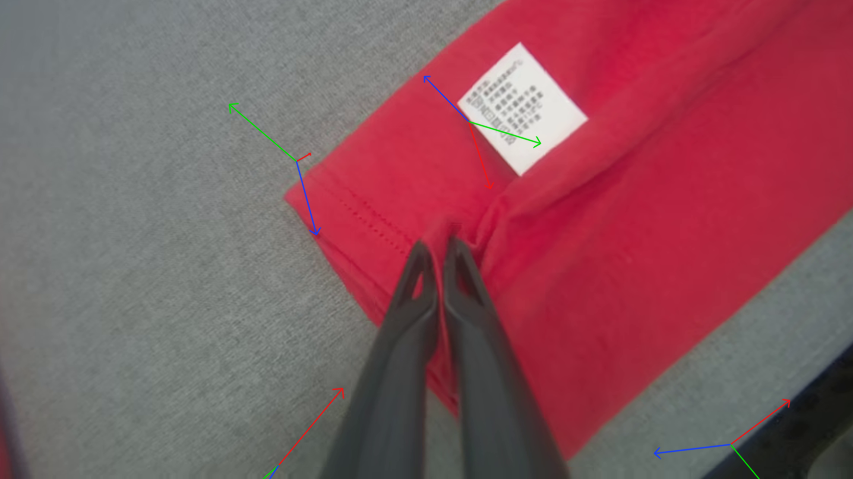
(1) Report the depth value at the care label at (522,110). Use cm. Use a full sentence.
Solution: The camera sees the care label at (522,110) at a depth of 11.4 centimetres.
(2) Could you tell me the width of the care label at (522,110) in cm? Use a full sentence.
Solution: In reality, the care label at (522,110) is 2.7 centimetres wide.
